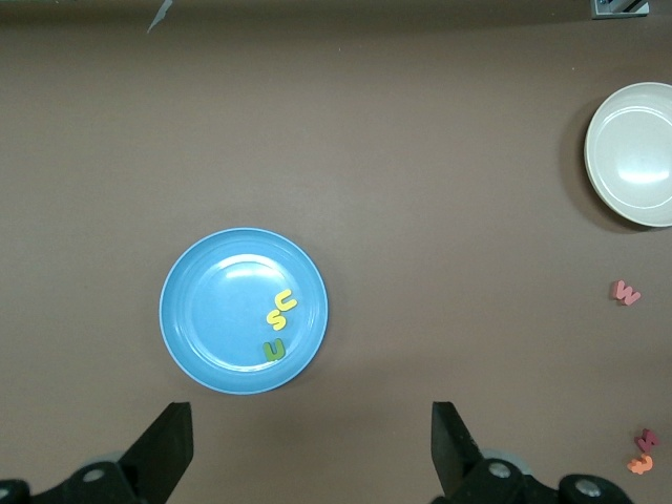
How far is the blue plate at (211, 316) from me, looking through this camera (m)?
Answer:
It's 0.499 metres away.
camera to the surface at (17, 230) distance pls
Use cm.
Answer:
Looks like 49.2 centimetres.
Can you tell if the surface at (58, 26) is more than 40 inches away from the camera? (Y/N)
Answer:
N
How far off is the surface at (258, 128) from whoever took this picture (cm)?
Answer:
I'd estimate 52.4 centimetres.
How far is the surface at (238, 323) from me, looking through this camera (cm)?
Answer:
Depth: 50.1 centimetres.
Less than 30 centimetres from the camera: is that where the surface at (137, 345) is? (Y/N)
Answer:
N
